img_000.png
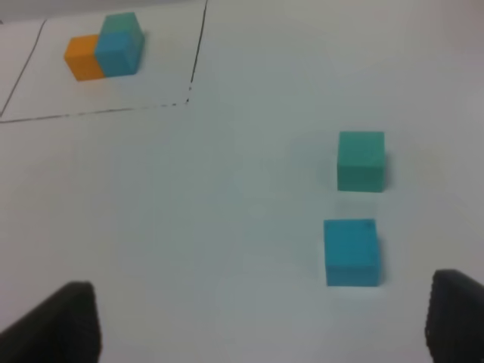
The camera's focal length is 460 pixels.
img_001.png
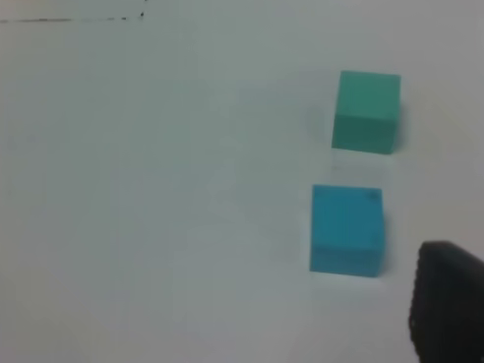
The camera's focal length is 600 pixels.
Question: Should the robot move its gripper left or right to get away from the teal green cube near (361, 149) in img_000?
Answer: left

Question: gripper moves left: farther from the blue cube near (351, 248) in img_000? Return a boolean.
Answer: true

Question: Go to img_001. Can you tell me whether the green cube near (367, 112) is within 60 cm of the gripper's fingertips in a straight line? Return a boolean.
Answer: true

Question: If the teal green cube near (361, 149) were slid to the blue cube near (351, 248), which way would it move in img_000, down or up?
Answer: down

